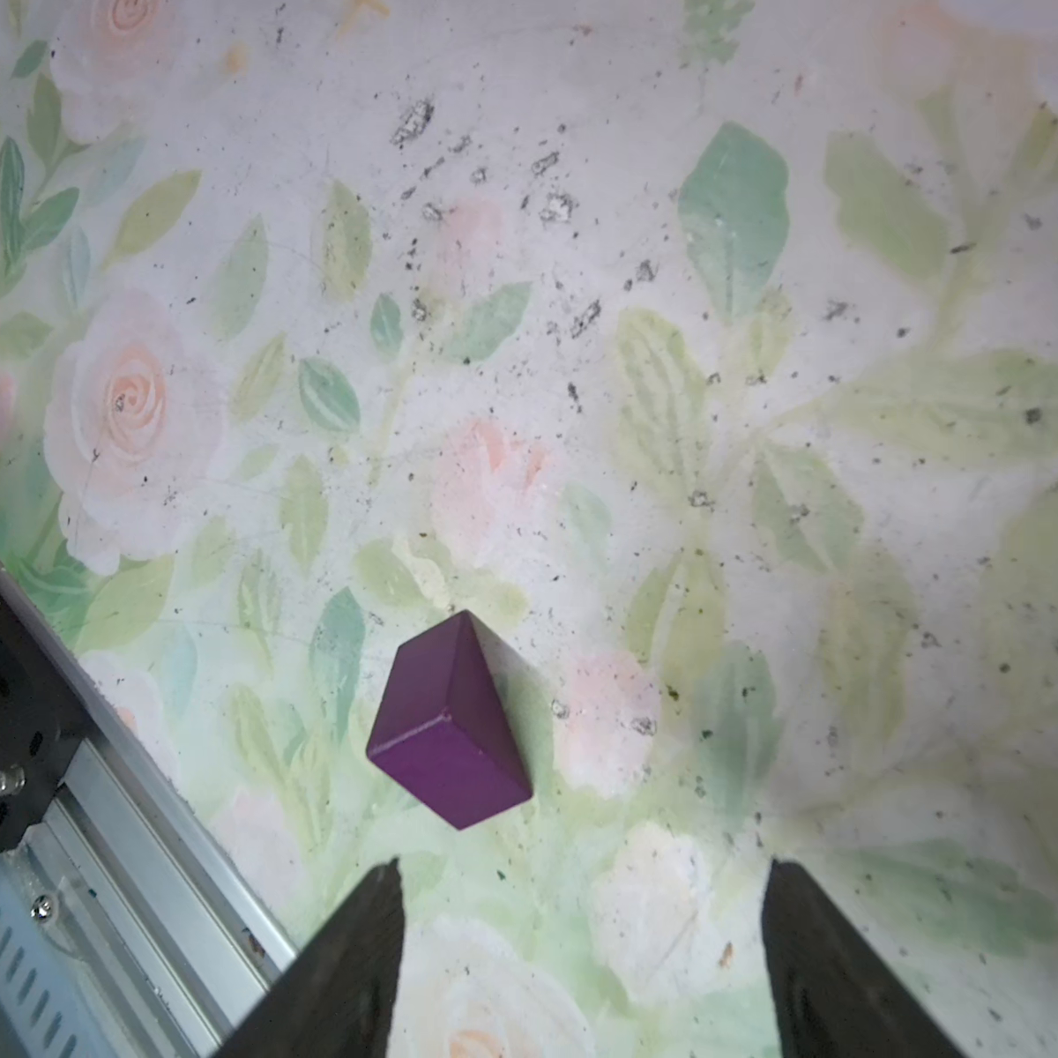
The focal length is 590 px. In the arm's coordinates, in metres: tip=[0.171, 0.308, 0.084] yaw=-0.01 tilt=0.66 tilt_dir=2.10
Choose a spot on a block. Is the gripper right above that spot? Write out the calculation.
Block: at (451, 724)
Where the gripper would land: (677, 778)
Error right in the picture ~ -0.053 m
Error up in the picture ~ 0.015 m
Picture right, in the arm's axes = (cos(yaw), sin(yaw)) = (cos(-0.01), sin(-0.01)) = (1.000, -0.010)
Picture up, in the arm's axes = (-sin(yaw), cos(yaw)) = (0.010, 1.000)
Move = error right * picture right + error up * picture up = -0.053 * (1.000, -0.010) + 0.015 * (0.010, 1.000) = (-0.053, 0.016) m
Goal = tip + move = (0.171, 0.308) + (-0.053, 0.016) = (0.118, 0.324) m
Length of the move = sqrt((-0.053)**2 + 0.016**2) = 0.055 m
Lined up (within 0.02 m)? 0.055 >= 0.02, so no
